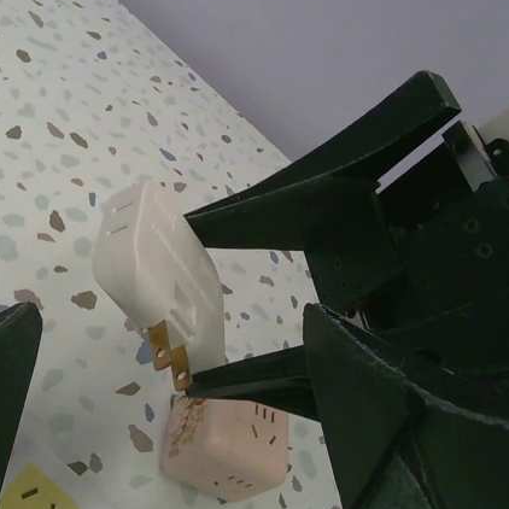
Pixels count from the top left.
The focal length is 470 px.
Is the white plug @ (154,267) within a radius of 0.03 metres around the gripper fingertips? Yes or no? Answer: Yes
